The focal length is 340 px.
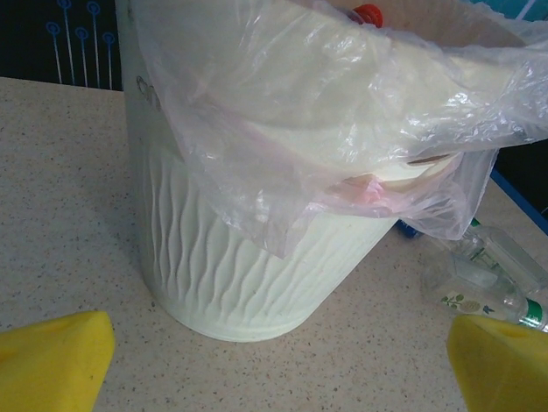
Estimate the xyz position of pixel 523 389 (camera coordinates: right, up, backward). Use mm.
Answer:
(50, -36, -67)

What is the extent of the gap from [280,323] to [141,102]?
0.741ft

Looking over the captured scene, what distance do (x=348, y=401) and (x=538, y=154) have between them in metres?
0.699

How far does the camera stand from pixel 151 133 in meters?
0.192

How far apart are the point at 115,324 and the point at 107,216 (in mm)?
136

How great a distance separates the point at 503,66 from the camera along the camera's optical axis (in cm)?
11.8

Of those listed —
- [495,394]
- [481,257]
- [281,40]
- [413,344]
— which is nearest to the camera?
[495,394]

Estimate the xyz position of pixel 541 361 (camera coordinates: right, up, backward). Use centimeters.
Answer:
(5.2, -3.0, -6.5)

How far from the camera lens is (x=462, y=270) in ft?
1.398

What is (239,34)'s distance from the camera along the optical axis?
0.116m

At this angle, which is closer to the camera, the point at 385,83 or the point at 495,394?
the point at 495,394

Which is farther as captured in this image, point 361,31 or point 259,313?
point 259,313

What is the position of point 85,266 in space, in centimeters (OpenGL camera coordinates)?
(-19.2, -6.1, -34.4)

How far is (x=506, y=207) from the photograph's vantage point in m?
0.674

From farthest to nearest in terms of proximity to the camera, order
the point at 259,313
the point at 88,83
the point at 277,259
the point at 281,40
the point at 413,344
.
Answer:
the point at 88,83 → the point at 413,344 → the point at 259,313 → the point at 277,259 → the point at 281,40

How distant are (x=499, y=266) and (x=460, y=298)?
0.102 meters

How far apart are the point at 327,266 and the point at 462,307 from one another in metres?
0.283

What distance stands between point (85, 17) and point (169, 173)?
44.3cm

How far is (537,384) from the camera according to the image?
6.4 centimetres

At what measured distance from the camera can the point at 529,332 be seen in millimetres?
77

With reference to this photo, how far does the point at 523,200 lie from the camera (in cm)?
73.8

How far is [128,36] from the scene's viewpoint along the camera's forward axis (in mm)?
171

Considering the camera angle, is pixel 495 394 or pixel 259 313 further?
pixel 259 313
